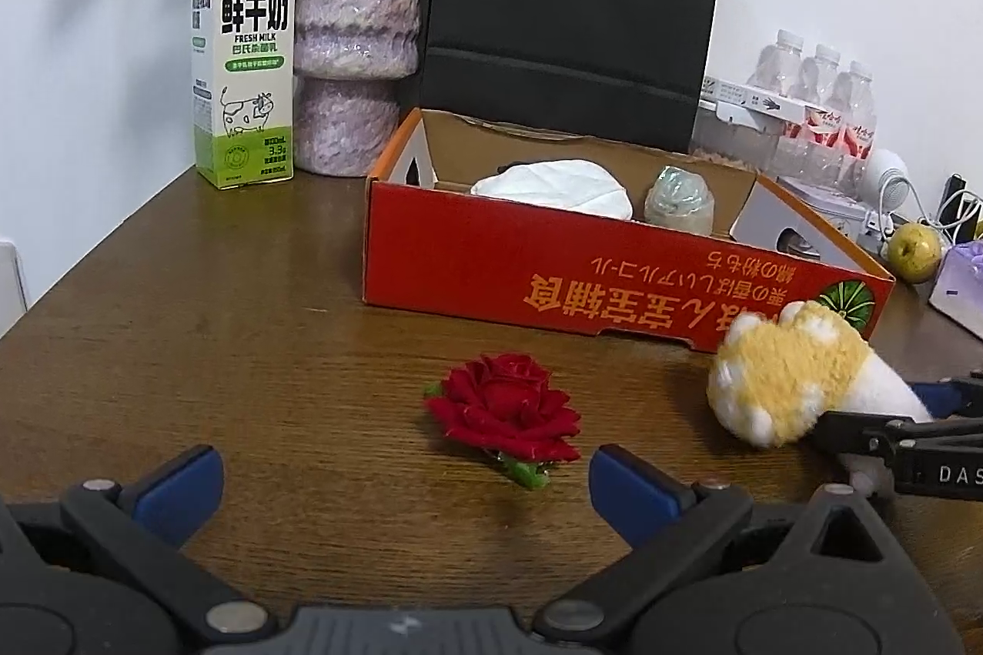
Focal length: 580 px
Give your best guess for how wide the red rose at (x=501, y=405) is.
54 mm
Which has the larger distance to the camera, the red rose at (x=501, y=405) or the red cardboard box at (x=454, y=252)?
the red cardboard box
